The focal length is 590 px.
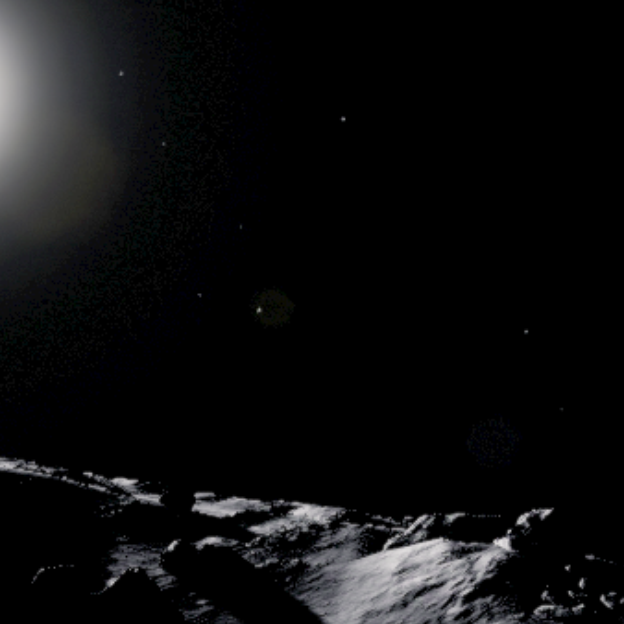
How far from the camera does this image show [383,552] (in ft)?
132

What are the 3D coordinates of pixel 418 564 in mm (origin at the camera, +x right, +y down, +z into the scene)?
(7037, 16971, 36150)

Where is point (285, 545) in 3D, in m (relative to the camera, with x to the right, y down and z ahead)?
(-1.82, 18.81, 44.14)

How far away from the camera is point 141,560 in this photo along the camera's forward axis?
142ft

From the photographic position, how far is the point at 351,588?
35163mm

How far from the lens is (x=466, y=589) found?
103 feet

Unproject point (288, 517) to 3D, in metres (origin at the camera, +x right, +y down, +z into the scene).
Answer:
(-1.82, 19.87, 52.81)

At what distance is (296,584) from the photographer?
1458 inches

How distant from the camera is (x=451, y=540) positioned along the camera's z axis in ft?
133

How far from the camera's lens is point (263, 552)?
1701 inches

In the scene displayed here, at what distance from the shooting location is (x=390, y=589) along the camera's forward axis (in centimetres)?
3340

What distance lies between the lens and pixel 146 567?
137 ft
